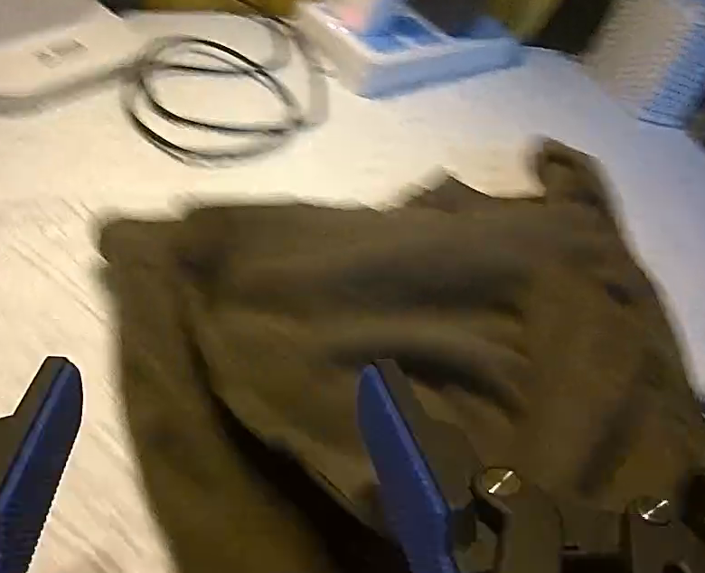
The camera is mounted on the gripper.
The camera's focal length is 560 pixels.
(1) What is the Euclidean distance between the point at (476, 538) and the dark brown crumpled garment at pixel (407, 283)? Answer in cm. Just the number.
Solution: 14.1
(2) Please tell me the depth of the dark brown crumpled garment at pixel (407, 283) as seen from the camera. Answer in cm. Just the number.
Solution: 21.3
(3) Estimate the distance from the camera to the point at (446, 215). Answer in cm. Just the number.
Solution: 25.0
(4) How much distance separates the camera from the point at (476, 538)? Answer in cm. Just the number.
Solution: 7.7
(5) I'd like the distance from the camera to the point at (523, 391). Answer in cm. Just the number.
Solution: 20.9
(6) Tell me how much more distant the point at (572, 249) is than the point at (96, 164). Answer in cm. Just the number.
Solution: 3.8
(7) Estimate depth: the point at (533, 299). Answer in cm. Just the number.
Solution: 23.9
